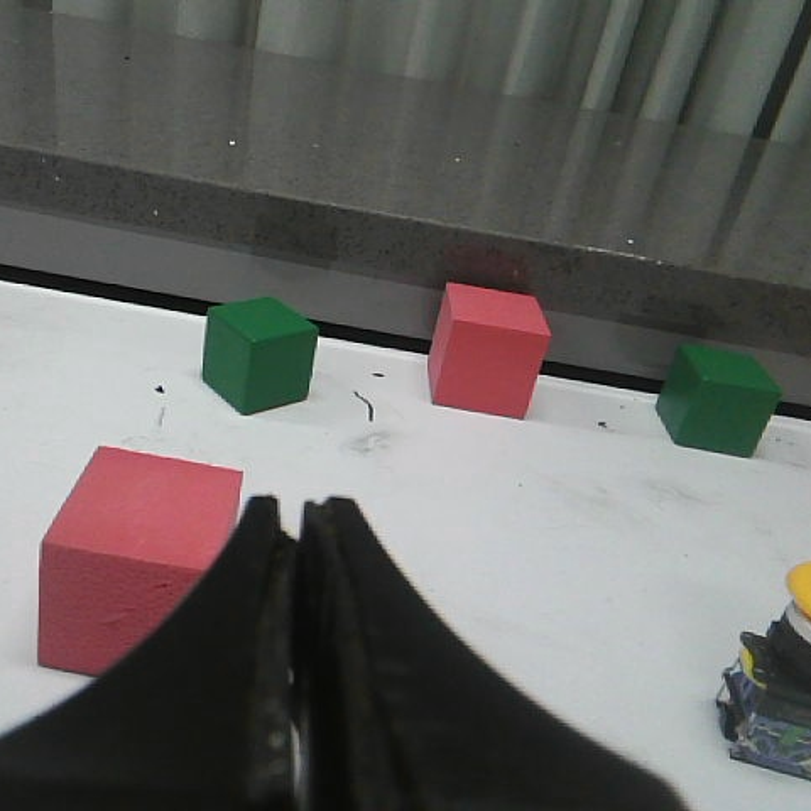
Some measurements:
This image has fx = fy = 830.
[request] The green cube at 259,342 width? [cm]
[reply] 6.5 cm
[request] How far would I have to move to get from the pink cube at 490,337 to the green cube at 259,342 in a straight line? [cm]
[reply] 14.1 cm
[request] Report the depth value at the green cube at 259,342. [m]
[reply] 0.457 m
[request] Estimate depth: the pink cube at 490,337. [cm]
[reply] 49.5 cm
